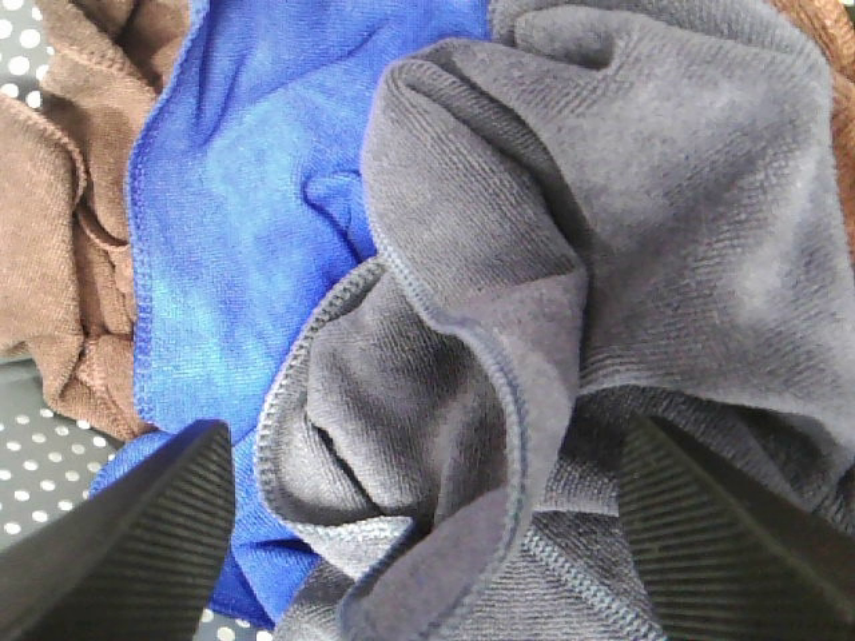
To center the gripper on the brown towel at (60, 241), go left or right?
left
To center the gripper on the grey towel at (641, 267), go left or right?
right
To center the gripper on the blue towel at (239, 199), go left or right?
left
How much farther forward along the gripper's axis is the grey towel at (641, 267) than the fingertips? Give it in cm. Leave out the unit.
4
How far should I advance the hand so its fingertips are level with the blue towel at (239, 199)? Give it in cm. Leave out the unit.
12
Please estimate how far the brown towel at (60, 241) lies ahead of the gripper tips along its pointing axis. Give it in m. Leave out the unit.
0.12
